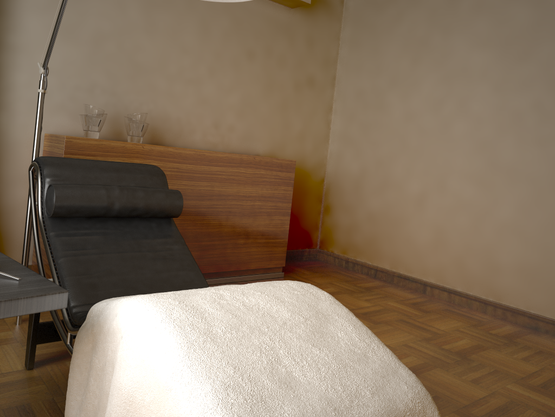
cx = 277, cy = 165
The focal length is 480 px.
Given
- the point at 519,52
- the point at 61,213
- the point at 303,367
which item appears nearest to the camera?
the point at 303,367

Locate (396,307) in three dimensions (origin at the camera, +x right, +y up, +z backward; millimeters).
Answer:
(789, -938, -3174)

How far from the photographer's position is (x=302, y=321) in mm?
1259

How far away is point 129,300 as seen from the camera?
125 cm

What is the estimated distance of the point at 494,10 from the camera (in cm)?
335

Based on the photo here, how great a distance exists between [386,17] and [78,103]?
2.57 meters

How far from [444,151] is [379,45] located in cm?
113

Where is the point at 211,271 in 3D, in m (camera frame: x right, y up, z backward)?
(-0.45, -0.71, -3.22)

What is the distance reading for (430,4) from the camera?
3.75m

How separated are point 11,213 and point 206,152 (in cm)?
120

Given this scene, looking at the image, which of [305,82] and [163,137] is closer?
[163,137]

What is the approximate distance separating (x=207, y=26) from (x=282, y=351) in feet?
9.48

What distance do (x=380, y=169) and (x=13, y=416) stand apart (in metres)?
3.11

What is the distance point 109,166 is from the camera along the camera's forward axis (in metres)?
2.18

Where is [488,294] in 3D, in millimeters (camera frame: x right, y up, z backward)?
(1428, -873, -3239)

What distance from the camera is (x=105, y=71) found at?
311 cm

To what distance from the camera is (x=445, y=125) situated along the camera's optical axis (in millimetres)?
3578

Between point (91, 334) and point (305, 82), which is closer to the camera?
point (91, 334)

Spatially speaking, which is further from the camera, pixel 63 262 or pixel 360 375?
pixel 63 262

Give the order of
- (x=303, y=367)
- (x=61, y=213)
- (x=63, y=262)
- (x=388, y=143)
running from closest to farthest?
(x=303, y=367)
(x=63, y=262)
(x=61, y=213)
(x=388, y=143)

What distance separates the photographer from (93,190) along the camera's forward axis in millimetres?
1934

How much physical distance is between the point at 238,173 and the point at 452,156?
1572mm

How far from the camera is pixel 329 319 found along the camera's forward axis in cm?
132
